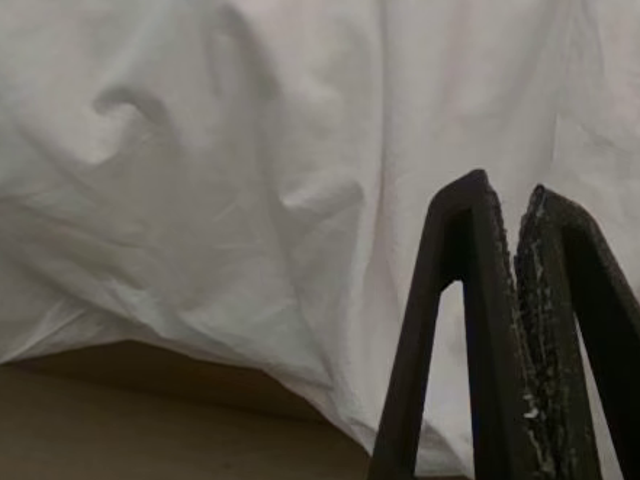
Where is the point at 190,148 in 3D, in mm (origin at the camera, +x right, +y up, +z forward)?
(-60, 43, 458)

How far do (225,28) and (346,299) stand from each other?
0.132 m

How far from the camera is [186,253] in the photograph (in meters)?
0.494

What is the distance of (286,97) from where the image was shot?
16.72 inches

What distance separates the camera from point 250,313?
0.503 metres

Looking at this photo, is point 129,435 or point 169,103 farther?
point 129,435

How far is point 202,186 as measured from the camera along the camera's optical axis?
468mm

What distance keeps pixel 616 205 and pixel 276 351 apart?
0.225m

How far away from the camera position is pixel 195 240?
1.601ft

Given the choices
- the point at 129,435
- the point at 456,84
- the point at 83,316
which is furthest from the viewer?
the point at 129,435

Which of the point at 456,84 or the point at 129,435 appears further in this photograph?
the point at 129,435

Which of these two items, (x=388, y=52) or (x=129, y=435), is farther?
(x=129, y=435)

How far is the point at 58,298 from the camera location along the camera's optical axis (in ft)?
1.877

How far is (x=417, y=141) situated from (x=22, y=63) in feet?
0.624

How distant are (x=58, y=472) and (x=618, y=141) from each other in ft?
2.228

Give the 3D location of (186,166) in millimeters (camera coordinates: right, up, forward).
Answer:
(-63, 35, 464)

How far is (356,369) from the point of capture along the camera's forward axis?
420mm

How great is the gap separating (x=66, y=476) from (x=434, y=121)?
1.946 feet

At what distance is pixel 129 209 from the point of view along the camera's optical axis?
48.5 cm

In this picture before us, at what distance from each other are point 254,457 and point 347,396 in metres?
0.465

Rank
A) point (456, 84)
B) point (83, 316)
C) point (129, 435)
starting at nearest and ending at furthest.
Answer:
point (456, 84) → point (83, 316) → point (129, 435)

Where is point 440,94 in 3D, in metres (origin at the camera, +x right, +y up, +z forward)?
(0.053, 0.063, 0.407)

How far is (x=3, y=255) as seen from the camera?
536 mm
